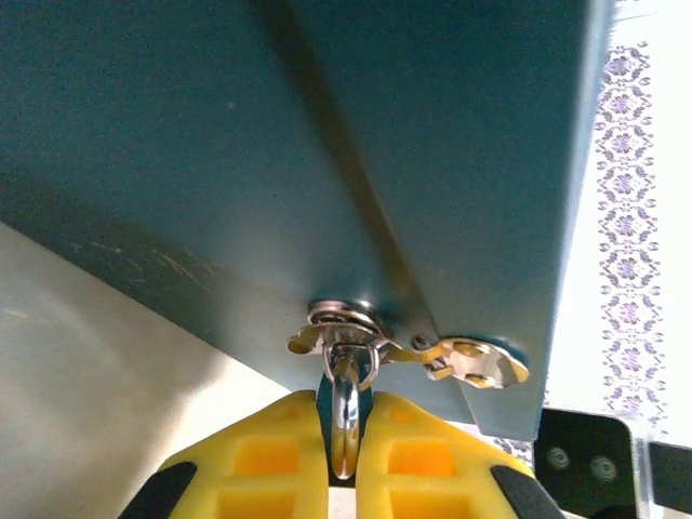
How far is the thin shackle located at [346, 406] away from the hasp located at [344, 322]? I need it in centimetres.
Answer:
1.4 centimetres
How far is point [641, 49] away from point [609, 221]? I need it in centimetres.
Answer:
26.2 centimetres
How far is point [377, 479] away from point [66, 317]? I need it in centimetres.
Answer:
5.8 centimetres
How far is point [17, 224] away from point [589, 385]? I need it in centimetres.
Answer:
64.8 centimetres
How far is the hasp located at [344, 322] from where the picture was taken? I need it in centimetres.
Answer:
7.6 centimetres
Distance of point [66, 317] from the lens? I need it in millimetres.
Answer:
72 millimetres
